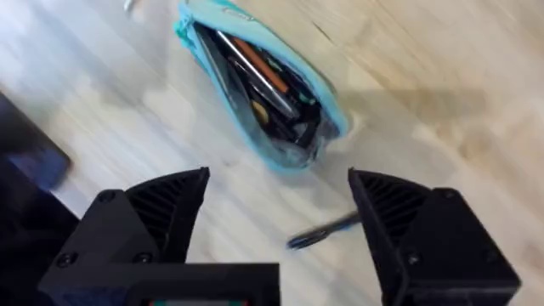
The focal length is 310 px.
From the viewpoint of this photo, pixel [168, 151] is 44 centimetres away.
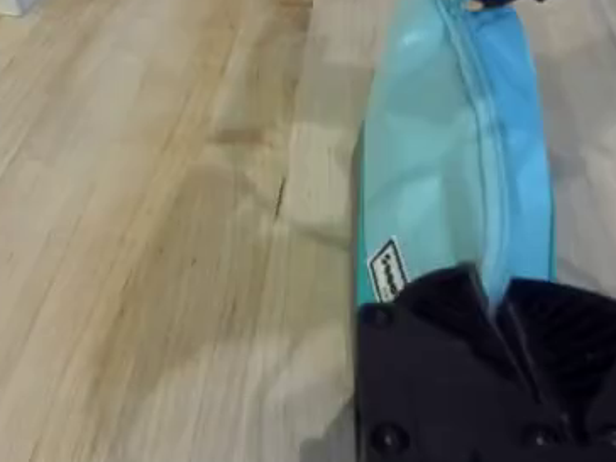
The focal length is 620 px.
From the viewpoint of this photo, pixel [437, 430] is 11 centimetres away.
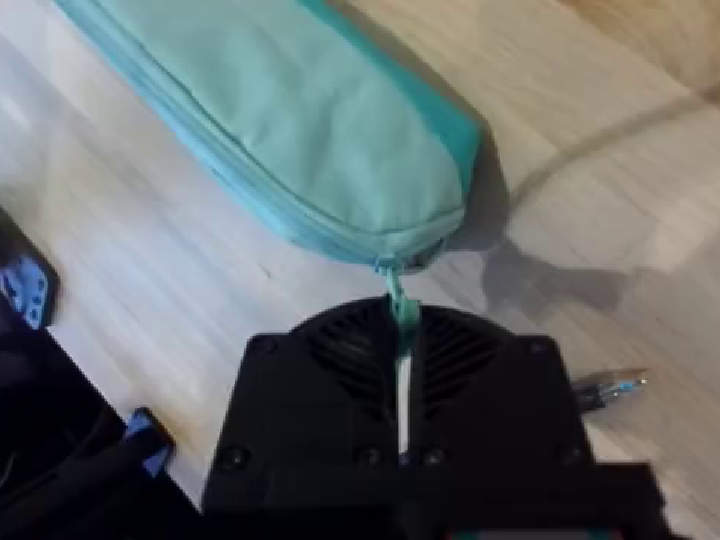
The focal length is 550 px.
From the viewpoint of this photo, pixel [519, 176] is 24 centimetres away.
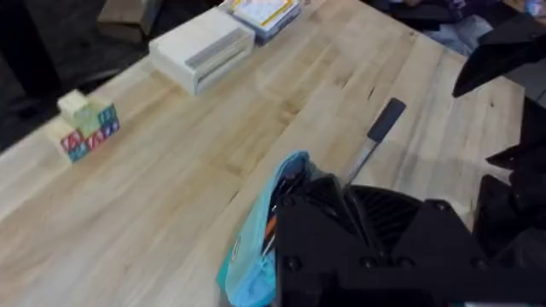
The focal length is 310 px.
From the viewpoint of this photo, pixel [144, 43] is 162 centimetres away.
